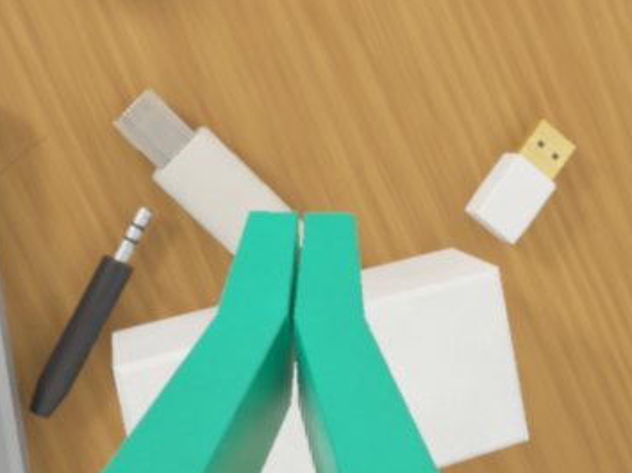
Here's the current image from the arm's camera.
How far in front of the end effector tip, along its axis, is the plug @ (520, 182) (cm)? 8.0 centimeters
left or right to line up w/ the plug @ (86, 322)? left
Tell me the sideways offset of the plug @ (197, 170) relative to the end effector. [cm] left 3.1 centimeters
Compute the depth of the plug @ (86, 322) in camera coordinates. [cm] 21.7 centimeters
How big is the sideways gap from the hand to the plug @ (520, 182), and which way (cm)? right 4.7 centimeters
How far must I push the gripper forward so the fingertips line up with the plug @ (197, 170) (cm)? 6.1 centimeters
